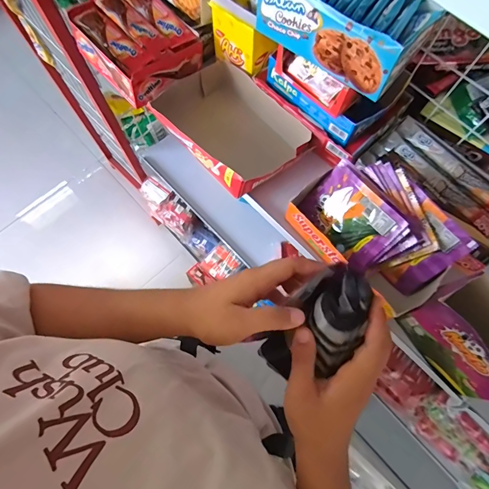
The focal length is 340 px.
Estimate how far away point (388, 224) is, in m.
0.435
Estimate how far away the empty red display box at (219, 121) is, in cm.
54.5
